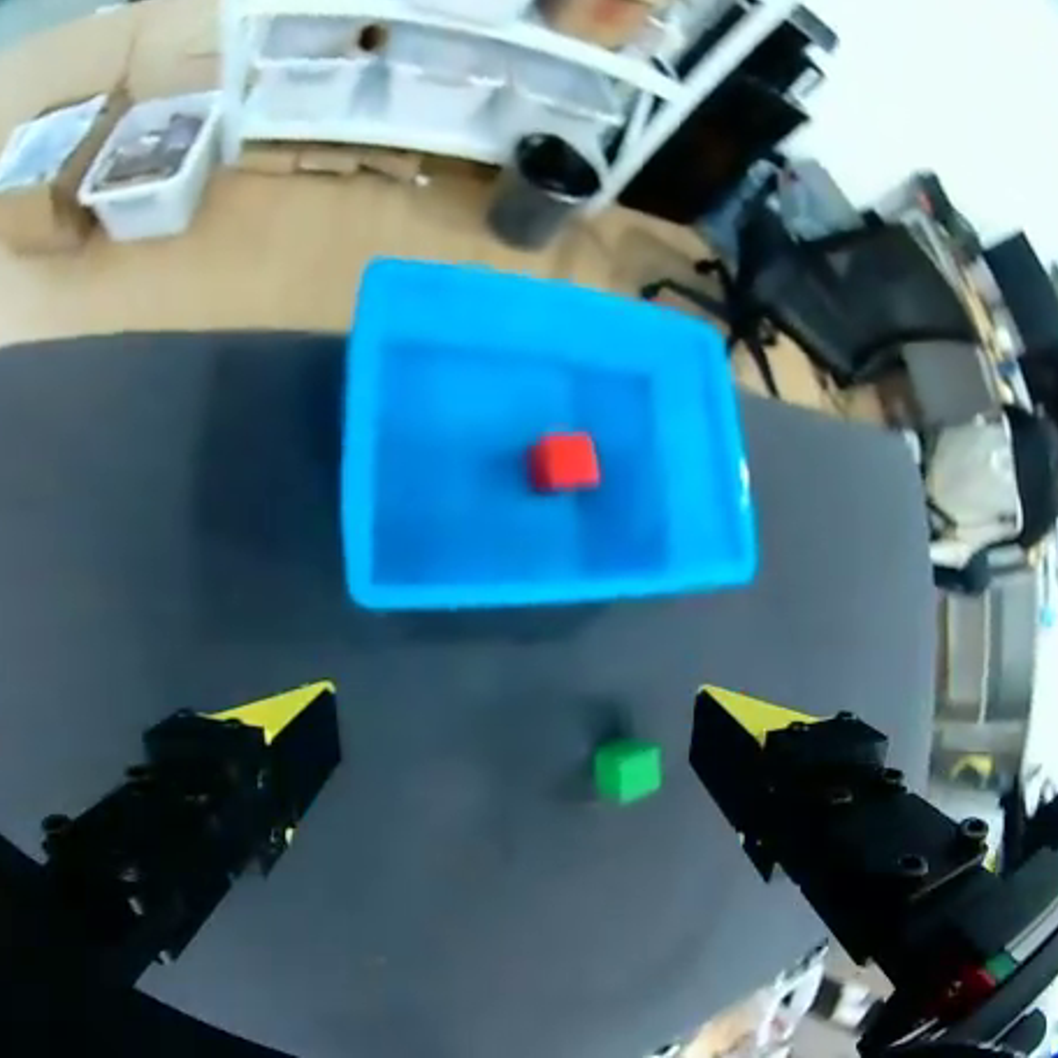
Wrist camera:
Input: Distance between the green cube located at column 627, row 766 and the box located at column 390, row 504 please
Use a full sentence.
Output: distance from the green cube located at column 627, row 766 to the box is roughly 21.0 cm
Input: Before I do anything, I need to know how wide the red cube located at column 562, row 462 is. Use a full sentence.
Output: Width-wise, the red cube located at column 562, row 462 comes in at 4.1 cm.
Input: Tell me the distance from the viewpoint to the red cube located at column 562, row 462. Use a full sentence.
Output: The camera sees the red cube located at column 562, row 462 at a depth of 27.7 cm.
